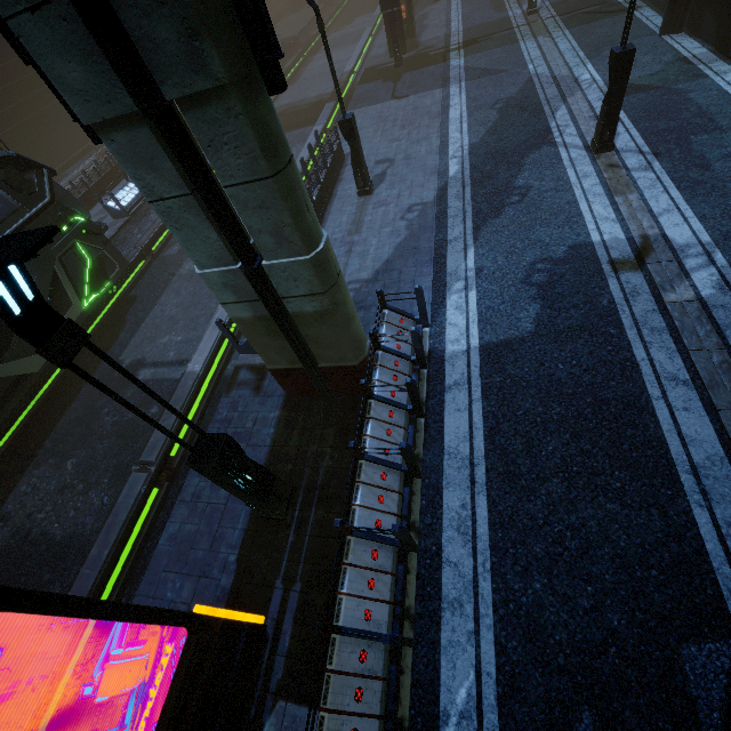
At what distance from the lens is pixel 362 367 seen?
23.1ft

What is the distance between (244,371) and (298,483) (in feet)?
11.7

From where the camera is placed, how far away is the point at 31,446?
1130 centimetres

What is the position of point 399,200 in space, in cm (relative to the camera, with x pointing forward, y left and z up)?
(1249, -115, 564)

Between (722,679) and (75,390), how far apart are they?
1646 centimetres

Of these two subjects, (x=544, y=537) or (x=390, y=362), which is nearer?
(x=544, y=537)

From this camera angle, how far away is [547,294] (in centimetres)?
835

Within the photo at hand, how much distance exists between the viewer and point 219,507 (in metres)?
7.18

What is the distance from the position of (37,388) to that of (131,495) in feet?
21.5

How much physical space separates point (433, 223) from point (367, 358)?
625cm

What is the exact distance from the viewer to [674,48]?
14164 mm

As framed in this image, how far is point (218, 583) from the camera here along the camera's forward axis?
6312 mm

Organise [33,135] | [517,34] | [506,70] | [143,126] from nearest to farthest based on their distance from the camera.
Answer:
1. [143,126]
2. [506,70]
3. [517,34]
4. [33,135]

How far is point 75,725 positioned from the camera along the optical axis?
6.38 m

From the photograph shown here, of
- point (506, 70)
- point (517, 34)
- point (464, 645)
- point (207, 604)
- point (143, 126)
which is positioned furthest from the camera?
point (517, 34)

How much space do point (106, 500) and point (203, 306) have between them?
7.07m

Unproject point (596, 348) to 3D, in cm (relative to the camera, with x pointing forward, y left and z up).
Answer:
(720, -455, 33)

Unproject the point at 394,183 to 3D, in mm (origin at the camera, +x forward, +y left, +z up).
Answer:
(13297, -1060, 6628)

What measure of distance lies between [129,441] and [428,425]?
8.62m

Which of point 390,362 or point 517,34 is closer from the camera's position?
point 390,362

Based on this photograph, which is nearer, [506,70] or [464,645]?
[464,645]

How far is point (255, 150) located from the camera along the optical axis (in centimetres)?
404

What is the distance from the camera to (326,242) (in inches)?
208
